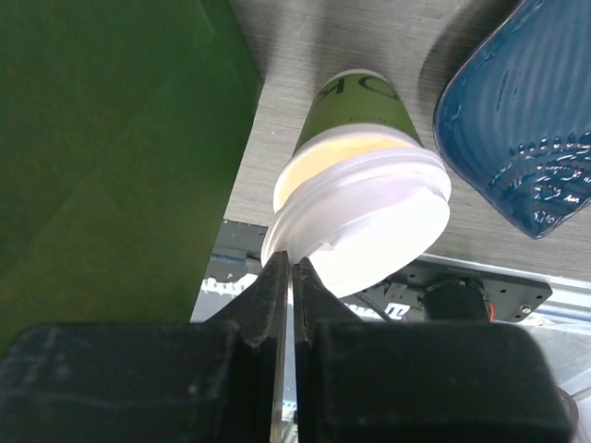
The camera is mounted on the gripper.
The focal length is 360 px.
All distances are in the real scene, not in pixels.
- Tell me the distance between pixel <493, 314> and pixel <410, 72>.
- 30.5 cm
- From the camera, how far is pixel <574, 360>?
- 47.9 cm
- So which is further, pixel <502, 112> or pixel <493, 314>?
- pixel <493, 314>
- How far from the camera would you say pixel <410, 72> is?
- 24.5 cm
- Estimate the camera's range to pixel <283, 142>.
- 29.3 cm
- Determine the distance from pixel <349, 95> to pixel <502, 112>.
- 12.1 cm
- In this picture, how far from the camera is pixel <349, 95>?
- 20.1 cm
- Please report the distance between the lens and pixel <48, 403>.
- 3.0 cm
